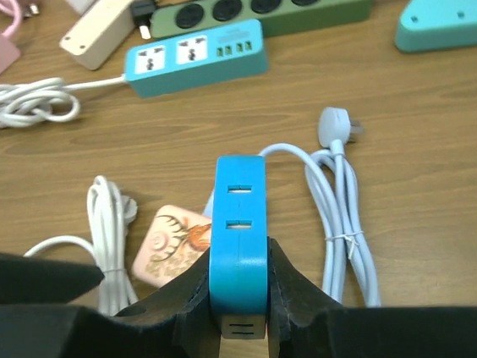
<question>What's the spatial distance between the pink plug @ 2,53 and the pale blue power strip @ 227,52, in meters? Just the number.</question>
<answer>0.337</answer>
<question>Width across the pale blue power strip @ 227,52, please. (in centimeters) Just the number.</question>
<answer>5.7</answer>
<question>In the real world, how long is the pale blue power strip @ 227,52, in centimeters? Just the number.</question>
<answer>15.9</answer>
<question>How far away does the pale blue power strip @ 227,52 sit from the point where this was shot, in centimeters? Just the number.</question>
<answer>35.3</answer>
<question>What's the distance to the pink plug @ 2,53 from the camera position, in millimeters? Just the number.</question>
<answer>454</answer>
